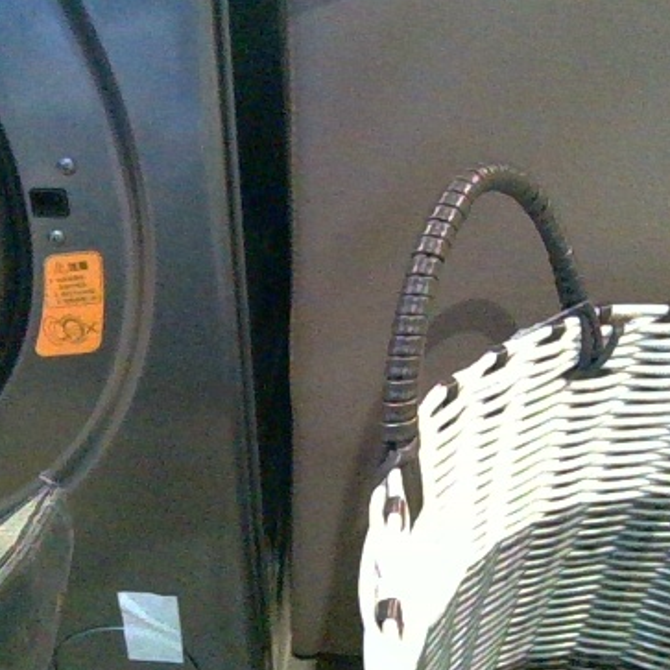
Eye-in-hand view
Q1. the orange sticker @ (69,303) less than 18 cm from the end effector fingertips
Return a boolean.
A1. False

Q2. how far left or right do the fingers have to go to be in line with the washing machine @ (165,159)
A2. Left by 6.8 cm

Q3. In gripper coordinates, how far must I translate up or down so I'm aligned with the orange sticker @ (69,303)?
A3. Down by 10.8 cm

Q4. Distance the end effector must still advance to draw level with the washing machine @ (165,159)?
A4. Roughly 25.5 cm

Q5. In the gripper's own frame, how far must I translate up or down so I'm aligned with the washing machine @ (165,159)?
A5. Down by 3.0 cm

